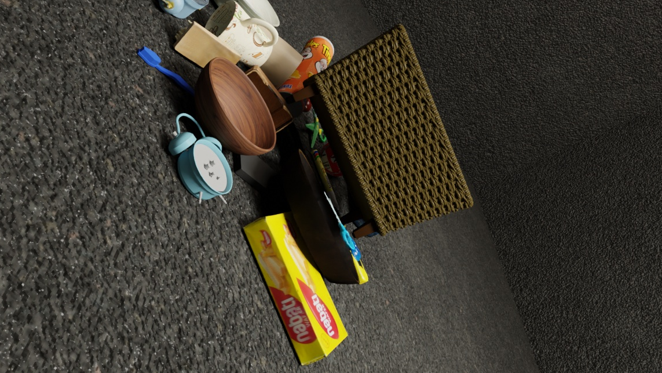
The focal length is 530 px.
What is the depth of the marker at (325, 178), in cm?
106.8
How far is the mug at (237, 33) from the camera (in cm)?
88.4
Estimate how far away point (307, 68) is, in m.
1.04
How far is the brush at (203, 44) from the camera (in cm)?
81.9
